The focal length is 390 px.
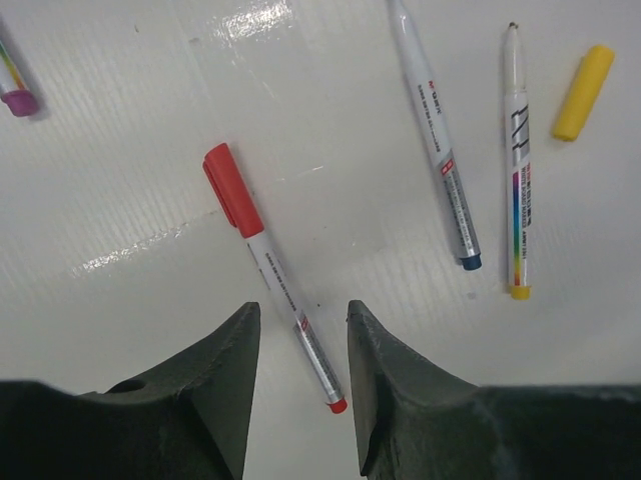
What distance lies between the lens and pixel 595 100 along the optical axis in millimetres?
182

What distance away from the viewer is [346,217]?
7.31 inches

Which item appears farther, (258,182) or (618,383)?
(618,383)

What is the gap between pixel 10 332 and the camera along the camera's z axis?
0.595 ft

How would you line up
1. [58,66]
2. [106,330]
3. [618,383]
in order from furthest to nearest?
1. [618,383]
2. [106,330]
3. [58,66]

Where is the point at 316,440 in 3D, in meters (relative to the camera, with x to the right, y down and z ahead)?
(-0.005, 0.105, 0.207)

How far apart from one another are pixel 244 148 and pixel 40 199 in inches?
3.69

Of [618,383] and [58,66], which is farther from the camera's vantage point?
[618,383]

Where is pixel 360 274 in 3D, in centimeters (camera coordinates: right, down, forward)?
(1.7, 1.5, 19.1)

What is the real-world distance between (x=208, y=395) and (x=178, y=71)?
0.478 ft

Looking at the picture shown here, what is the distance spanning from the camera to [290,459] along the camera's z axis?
0.681ft

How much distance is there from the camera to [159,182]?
0.175 meters

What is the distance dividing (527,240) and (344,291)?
0.303 feet

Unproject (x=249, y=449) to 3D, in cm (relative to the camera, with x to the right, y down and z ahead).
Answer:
(-4.0, 10.9, 20.4)

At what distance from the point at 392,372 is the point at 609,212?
180mm

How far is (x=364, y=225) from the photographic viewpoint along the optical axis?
187 mm

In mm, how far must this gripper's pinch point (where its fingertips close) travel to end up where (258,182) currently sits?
65

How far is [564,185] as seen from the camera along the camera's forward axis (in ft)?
0.633

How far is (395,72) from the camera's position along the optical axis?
0.176 m

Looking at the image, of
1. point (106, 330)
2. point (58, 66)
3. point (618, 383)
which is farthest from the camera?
point (618, 383)

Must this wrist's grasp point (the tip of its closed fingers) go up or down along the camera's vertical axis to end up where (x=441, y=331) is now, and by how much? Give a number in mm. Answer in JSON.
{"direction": "down", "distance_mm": 21}

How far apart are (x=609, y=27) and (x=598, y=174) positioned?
6.8 centimetres

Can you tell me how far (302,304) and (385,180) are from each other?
0.072 meters

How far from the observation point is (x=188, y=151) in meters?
0.174

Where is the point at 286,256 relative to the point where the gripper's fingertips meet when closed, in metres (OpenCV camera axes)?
(-0.010, -0.019, 0.038)

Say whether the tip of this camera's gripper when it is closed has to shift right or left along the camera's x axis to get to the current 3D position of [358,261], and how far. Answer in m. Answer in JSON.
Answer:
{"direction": "right", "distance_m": 0.024}

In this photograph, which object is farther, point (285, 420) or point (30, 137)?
point (285, 420)
